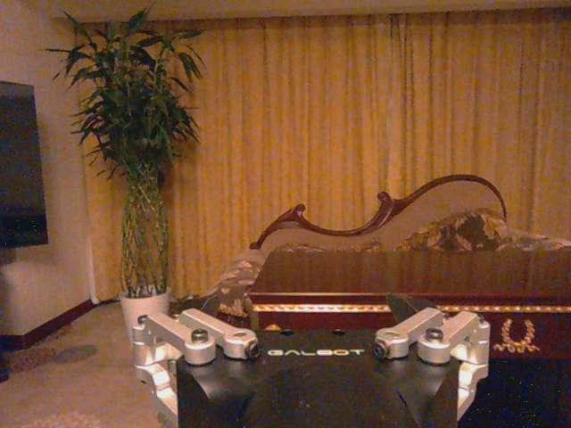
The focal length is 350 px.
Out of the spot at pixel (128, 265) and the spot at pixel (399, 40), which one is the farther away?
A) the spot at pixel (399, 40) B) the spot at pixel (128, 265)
A) the spot at pixel (399, 40)
